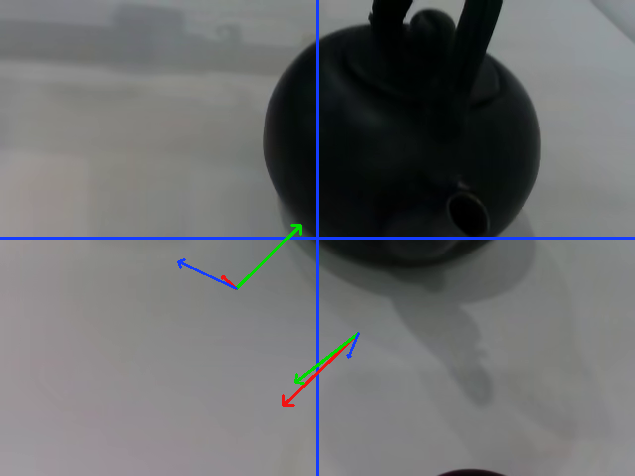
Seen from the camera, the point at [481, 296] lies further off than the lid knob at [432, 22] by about 4.2 cm.
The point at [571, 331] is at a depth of 28.2 cm.
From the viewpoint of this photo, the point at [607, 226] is 34.4 cm away.
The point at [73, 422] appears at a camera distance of 21.5 cm.
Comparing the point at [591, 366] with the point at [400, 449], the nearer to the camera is the point at [400, 449].
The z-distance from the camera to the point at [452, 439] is 23.2 cm.
